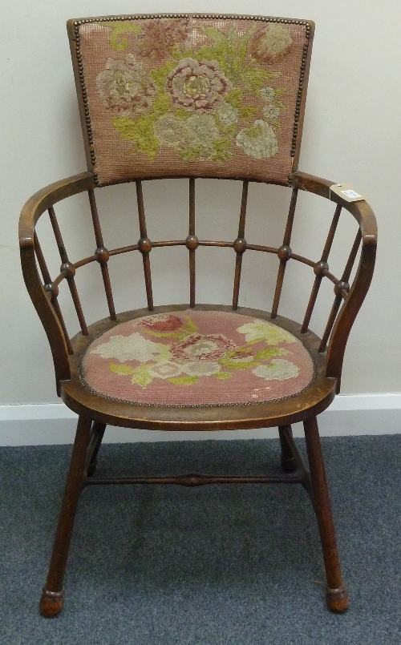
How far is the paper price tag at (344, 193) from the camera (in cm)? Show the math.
Edge pixels: (332, 184), (364, 200)
True size ~ 5.7 cm
Apparent size = sqrt((364 - 332)**2 + (200 - 184)**2) = 36 px
Focal length ~ 610 px
Distance = focal length * true size / apparent size = 610 * 5.7 / 36 = 96.6 cm
